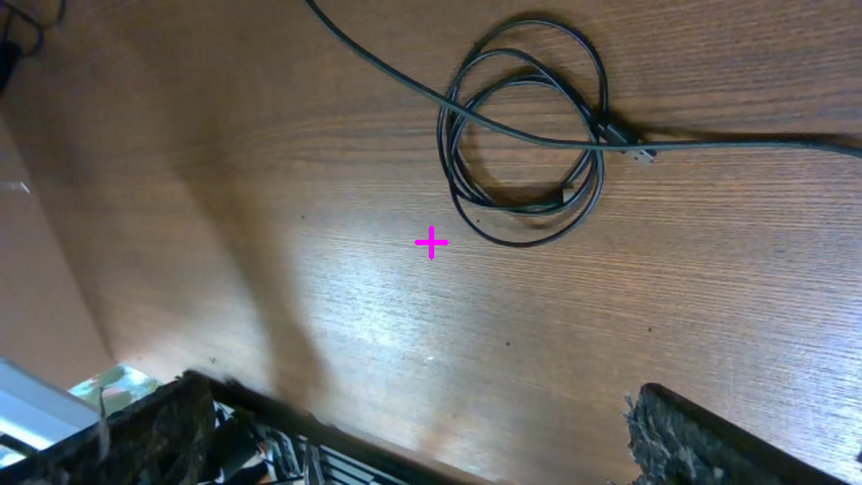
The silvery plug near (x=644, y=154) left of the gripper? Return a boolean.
False
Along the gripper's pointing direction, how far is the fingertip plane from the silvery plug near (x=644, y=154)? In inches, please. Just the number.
6.4
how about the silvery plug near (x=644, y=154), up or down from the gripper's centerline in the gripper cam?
up
